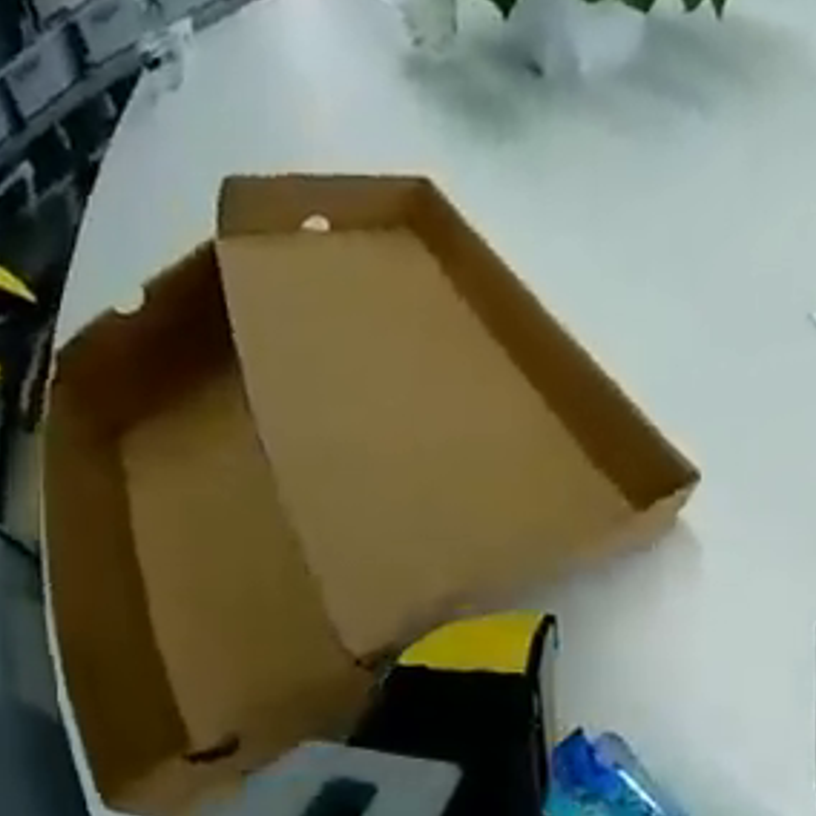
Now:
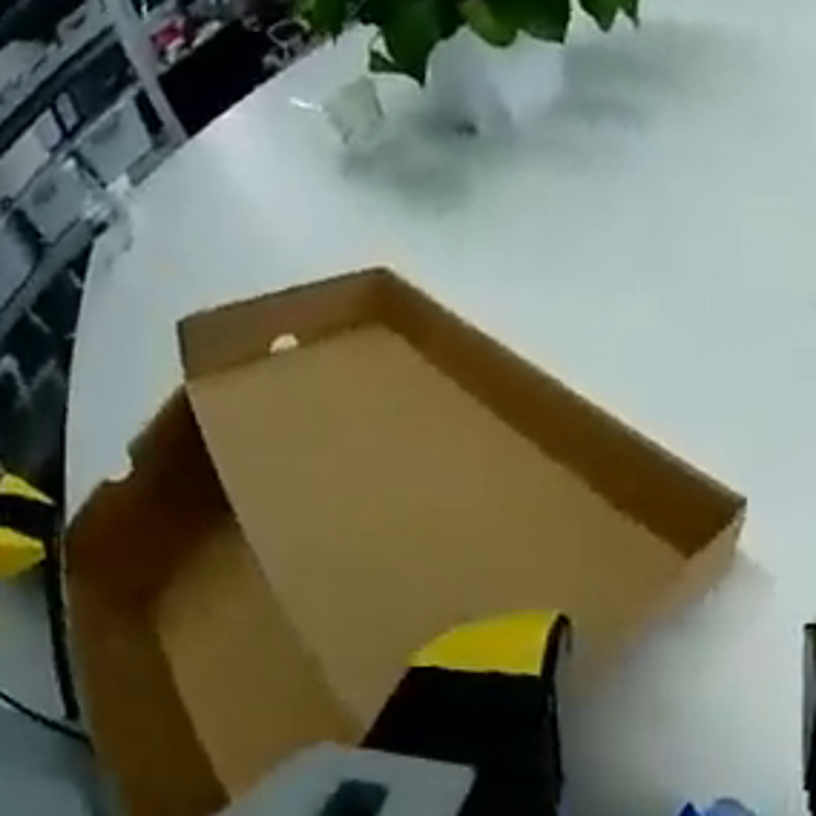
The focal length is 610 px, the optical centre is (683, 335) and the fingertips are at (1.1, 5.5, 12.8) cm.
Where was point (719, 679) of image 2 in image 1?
[634, 626]
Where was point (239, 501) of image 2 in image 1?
[249, 370]
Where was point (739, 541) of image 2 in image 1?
[682, 509]
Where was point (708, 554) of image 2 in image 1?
[652, 513]
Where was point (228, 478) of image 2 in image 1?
[242, 343]
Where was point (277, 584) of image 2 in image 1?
[274, 460]
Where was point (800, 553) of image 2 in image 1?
[737, 532]
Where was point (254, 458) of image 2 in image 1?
[271, 329]
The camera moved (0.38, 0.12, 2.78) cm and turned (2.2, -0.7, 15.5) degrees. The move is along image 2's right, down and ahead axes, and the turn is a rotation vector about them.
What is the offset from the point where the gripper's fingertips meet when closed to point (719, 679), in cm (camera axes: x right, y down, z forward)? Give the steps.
In image 1: (634, 626)
Lens distortion: too large to triangulate
Depth ~ 22.2 cm
Right of the camera ~ 1.5 cm
Down from the camera ~ 14.1 cm
From the fingertips = (right, down, depth) - fingertips = (1.5, 14.1, 22.2) - (1.1, 5.5, 12.8) = (0.4, 8.6, 9.4) cm
Between the fingers? no
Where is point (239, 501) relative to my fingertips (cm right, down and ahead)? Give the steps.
In image 1: (249, 370)
Lens distortion: too large to triangulate
Depth ~ 20.9 cm
Right of the camera ~ -19.5 cm
Down from the camera ~ 7.3 cm
From the fingertips = (right, down, depth) - fingertips = (-19.5, 7.3, 20.9) - (1.1, 5.5, 12.8) = (-20.6, 1.8, 8.1) cm
Between the fingers? no
